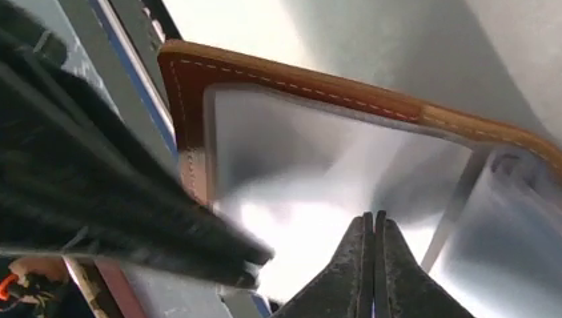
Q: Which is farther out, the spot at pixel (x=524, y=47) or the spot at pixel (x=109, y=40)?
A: The spot at pixel (x=109, y=40)
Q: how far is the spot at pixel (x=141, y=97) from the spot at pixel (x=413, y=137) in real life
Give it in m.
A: About 0.231 m
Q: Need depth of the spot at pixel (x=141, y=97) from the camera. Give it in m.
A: About 0.336 m
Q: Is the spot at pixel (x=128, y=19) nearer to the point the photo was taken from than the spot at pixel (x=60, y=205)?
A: No
